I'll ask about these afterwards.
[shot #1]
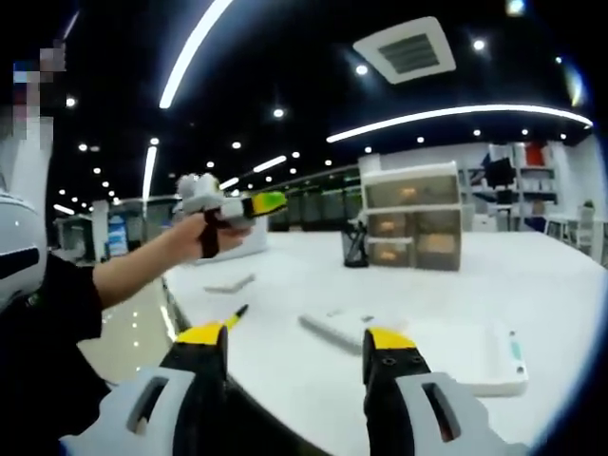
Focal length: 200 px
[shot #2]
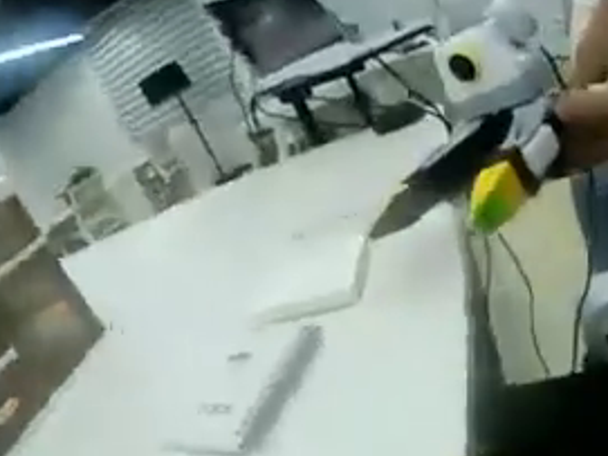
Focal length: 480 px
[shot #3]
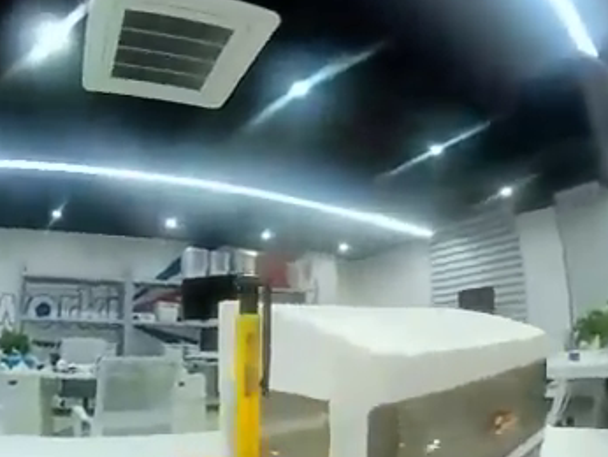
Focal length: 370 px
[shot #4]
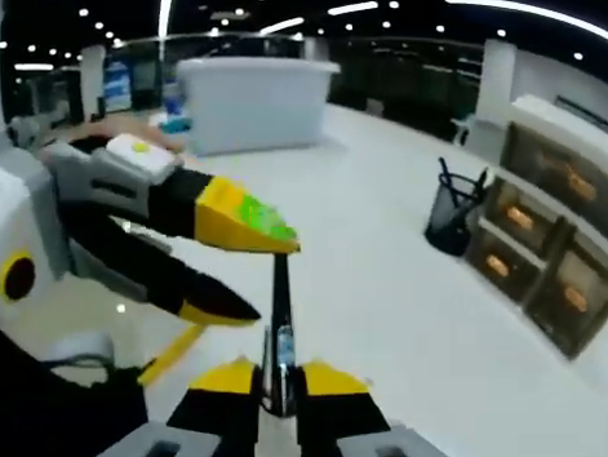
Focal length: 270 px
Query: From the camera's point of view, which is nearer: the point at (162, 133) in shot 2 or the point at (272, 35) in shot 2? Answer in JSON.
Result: {"result": "point at (272, 35) in shot 2"}
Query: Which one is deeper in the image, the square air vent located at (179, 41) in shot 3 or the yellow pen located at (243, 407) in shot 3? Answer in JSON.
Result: {"result": "square air vent"}
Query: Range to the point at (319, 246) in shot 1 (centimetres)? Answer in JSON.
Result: {"result_cm": 91}
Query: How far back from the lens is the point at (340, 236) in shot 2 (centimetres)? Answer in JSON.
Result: {"result_cm": 44}
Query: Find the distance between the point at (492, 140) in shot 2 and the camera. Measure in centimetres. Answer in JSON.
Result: {"result_cm": 33}
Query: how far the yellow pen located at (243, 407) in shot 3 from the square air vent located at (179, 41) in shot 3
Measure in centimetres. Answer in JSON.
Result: {"result_cm": 201}
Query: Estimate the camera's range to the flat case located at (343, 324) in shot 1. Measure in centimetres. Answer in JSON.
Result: {"result_cm": 22}
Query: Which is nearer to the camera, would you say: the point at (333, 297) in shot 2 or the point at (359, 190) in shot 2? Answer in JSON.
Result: {"result": "point at (333, 297) in shot 2"}
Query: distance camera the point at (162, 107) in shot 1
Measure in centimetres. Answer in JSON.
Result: {"result_cm": 181}
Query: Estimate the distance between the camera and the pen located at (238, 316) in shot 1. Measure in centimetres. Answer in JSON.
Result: {"result_cm": 28}
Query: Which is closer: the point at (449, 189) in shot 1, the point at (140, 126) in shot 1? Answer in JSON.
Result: {"result": "point at (449, 189) in shot 1"}
